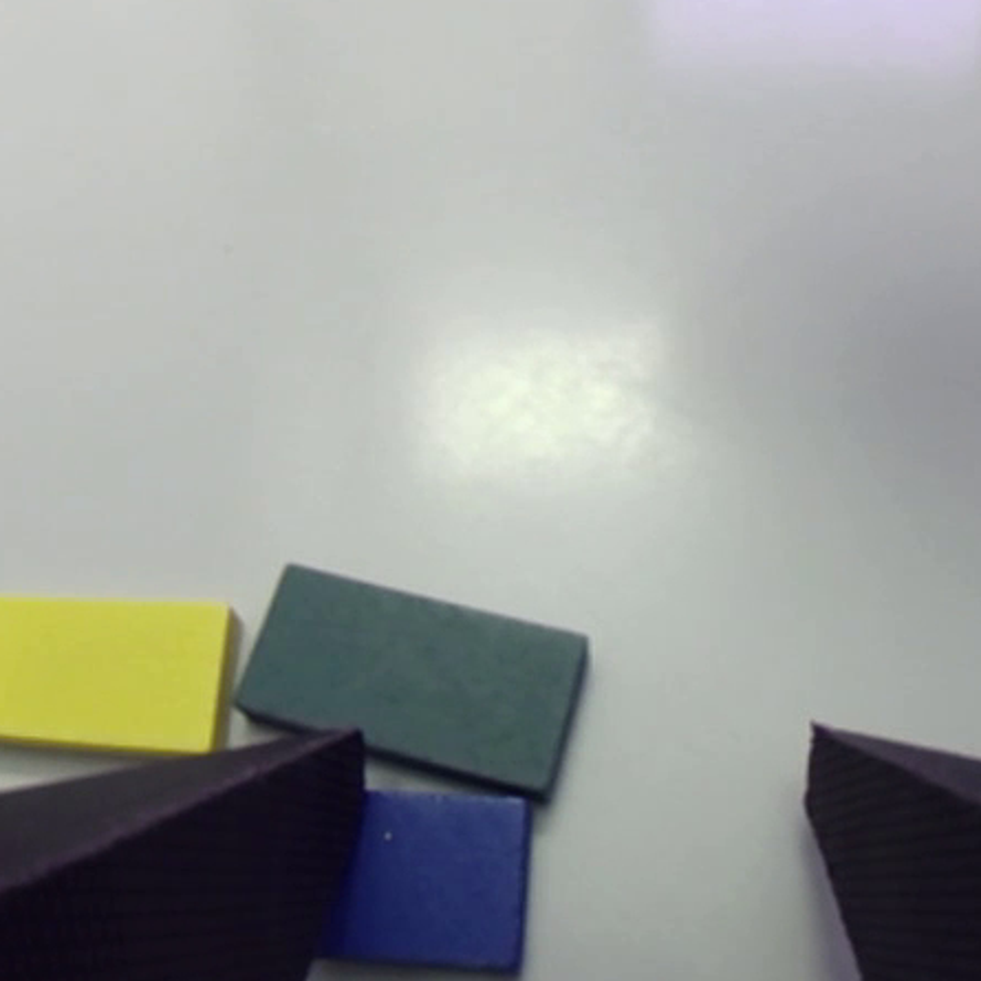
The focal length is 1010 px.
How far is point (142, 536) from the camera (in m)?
0.139
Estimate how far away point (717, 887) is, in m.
0.114
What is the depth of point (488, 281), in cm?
16.1
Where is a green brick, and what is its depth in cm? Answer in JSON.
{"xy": [450, 680], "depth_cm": 12.3}
